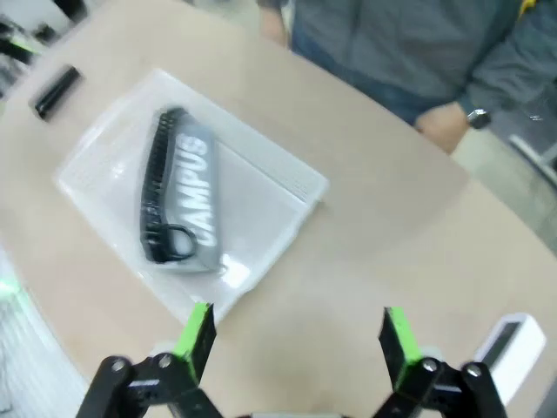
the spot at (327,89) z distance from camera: 45.7 cm.
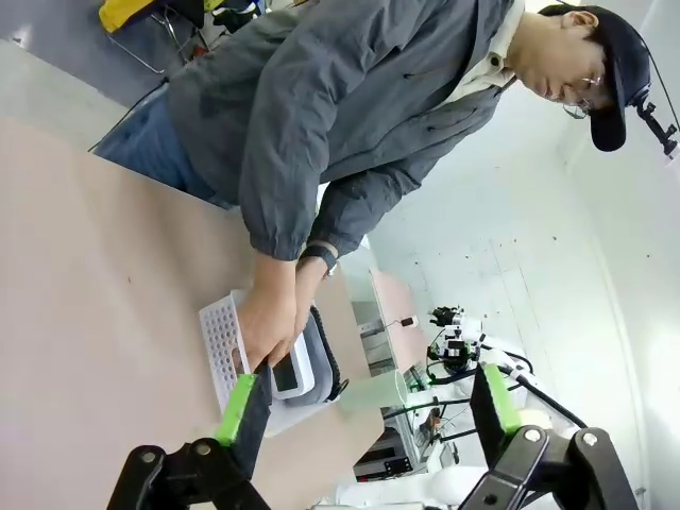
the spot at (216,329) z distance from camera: 55.1 cm.
